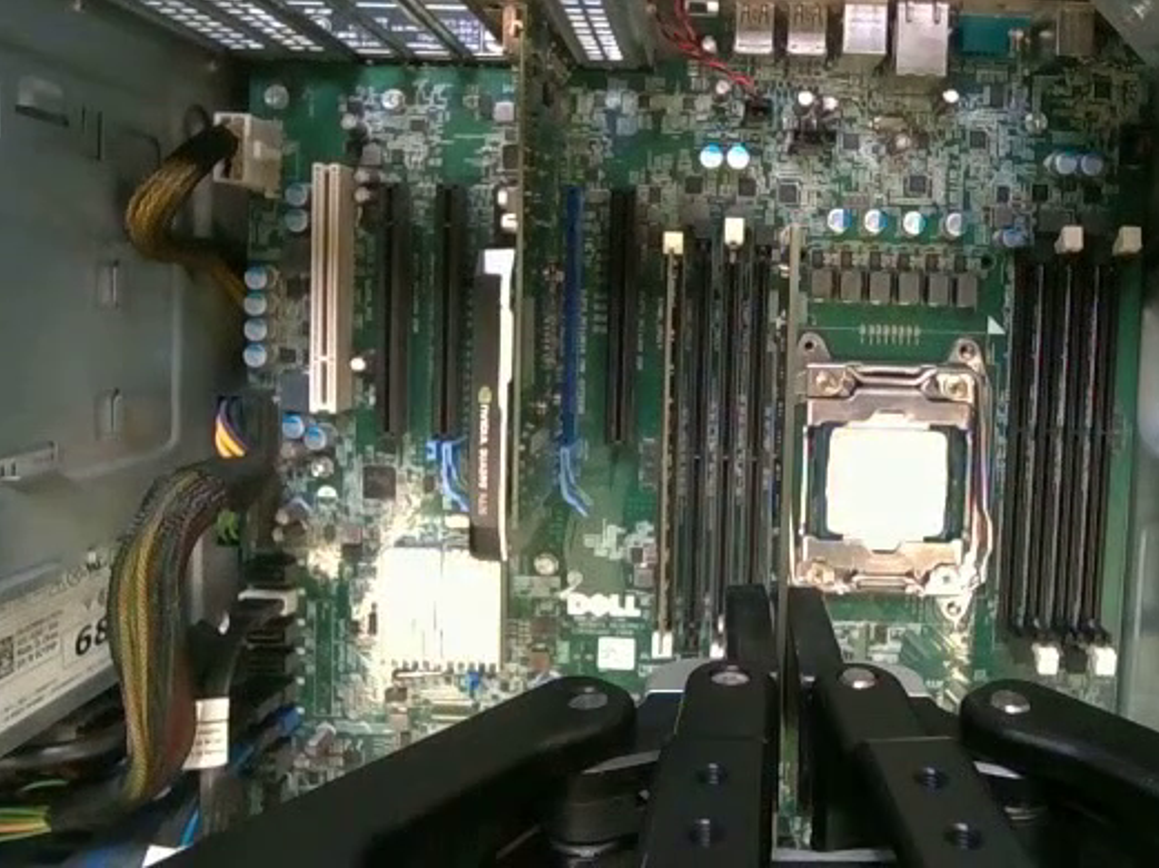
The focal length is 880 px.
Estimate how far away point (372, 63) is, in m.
0.31
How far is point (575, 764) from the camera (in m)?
0.09
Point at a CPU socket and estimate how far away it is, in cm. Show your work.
Location: (895, 521)
Edges: (890, 589), (897, 365)
Apparent span = sqrt((897 - 890)^2 + (589 - 365)^2) = 224 px
Actual span ≈ 8.1 cm
Distance = focal length * actual span / apparent span = 880 * 8.1 / 224 = 31.8 cm
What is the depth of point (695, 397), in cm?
31.2
